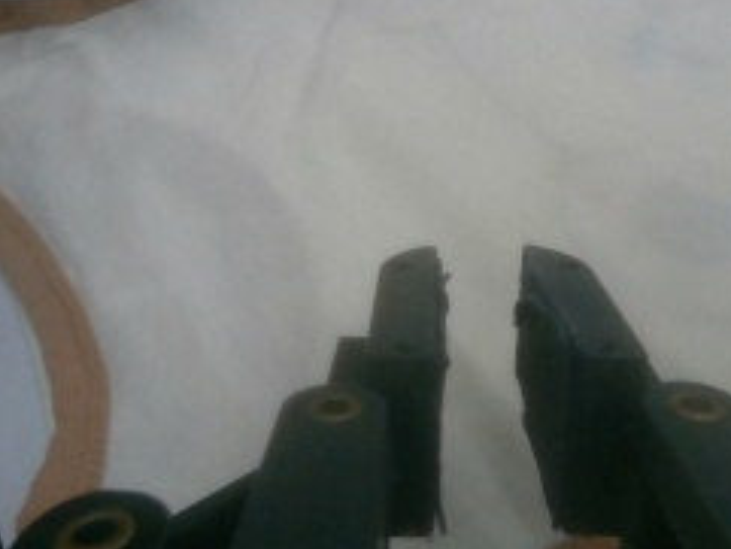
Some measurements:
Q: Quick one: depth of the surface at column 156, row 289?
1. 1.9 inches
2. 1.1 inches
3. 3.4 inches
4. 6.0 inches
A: 4.
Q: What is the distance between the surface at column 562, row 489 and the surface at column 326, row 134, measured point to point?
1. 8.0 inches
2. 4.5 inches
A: 2.
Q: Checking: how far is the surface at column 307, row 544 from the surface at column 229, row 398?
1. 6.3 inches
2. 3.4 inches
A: 2.
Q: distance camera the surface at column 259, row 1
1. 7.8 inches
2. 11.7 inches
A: 1.
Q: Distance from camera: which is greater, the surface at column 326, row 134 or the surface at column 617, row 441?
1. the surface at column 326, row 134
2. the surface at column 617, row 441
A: 1.
